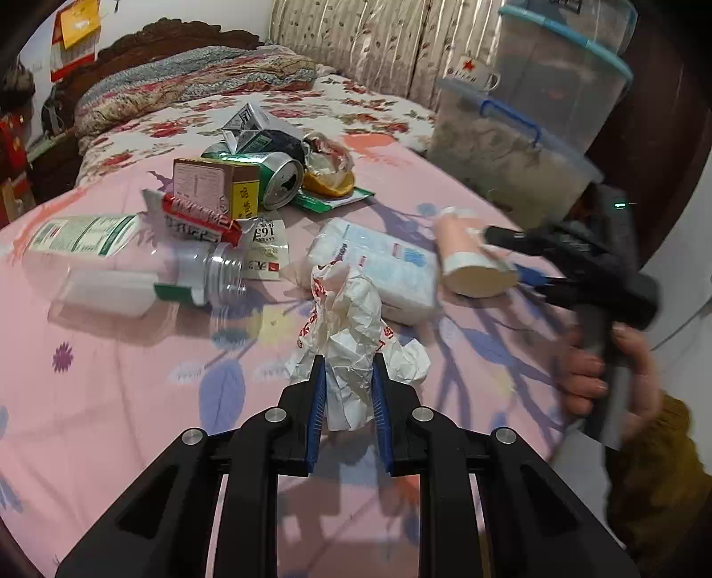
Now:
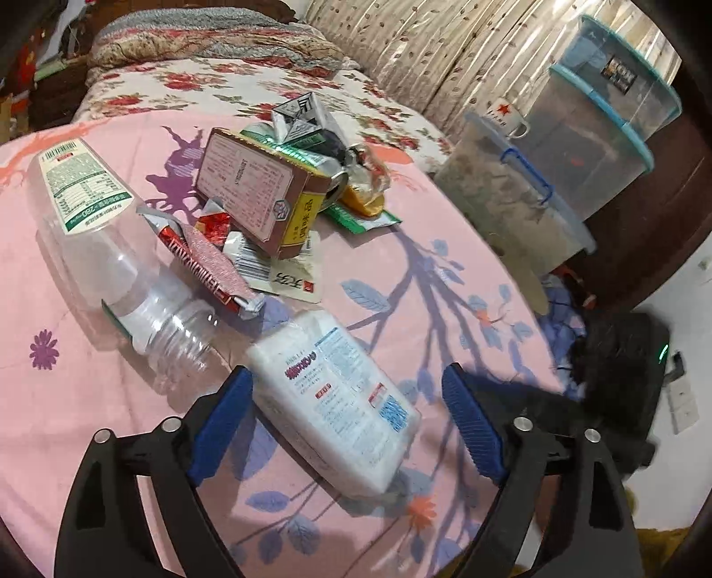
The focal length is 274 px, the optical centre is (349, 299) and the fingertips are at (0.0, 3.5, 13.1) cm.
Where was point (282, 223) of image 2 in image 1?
[227, 214]
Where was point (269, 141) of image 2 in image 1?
[222, 155]
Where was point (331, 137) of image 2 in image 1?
[279, 135]
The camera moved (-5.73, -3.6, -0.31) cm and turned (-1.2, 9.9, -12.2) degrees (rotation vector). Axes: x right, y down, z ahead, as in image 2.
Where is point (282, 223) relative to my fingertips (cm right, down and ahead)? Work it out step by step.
Match in image 1: (227, 214)
Lens distortion: too large to triangulate
Depth ≈ 15.5 cm
Right of the camera ≈ -4.0 cm
Down from the camera ≈ -4.5 cm
From the fingertips = (right, down, depth) − fingertips = (-4.0, -4.5, 15.5) − (0.0, 3.5, 13.1) = (-4.0, -8.0, 2.4) cm
If I closed now, would that point be between the fingertips? no
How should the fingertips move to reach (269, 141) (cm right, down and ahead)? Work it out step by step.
Match in image 1: (222, 155)
Lens distortion: too large to triangulate
Depth ≈ 19.5 cm
Right of the camera ≈ -6.7 cm
Down from the camera ≈ -13.3 cm
From the fingertips = (right, down, depth) − fingertips = (-6.7, -13.3, 19.5) − (0.0, 3.5, 13.1) = (-6.7, -16.8, 6.4) cm
If I closed now, would that point be between the fingertips? no
